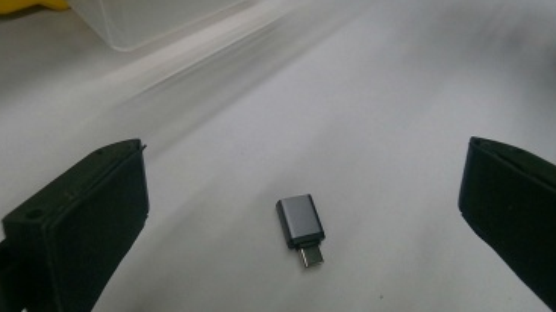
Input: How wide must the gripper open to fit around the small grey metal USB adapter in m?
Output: 0.014
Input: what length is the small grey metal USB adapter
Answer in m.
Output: 0.026
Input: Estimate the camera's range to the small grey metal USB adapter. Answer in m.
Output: 0.125
